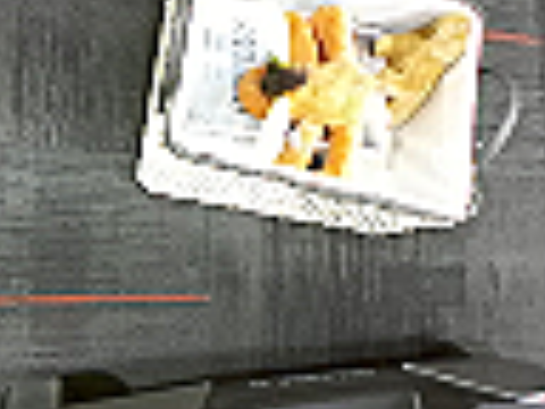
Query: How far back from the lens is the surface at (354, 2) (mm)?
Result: roughly 684 mm
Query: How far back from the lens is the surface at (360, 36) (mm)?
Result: roughly 720 mm
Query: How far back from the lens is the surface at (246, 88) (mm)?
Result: roughly 588 mm
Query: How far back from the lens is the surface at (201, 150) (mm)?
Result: roughly 522 mm
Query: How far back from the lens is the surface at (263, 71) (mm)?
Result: roughly 586 mm
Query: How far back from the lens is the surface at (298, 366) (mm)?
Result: roughly 720 mm
